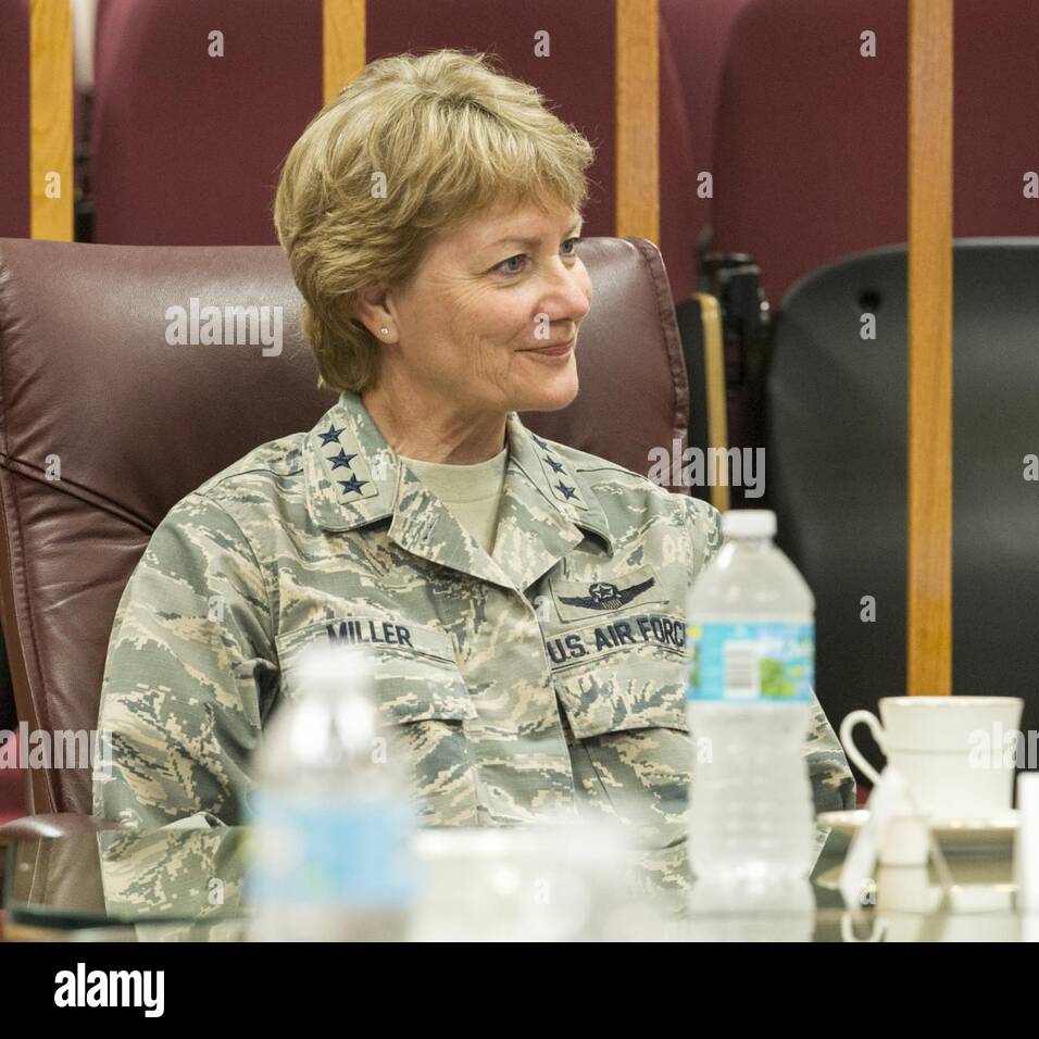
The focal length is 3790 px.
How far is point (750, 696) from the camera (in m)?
1.964
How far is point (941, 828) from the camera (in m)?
1.977
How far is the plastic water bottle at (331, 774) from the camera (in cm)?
156.4
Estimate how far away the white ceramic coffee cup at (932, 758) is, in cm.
199.5
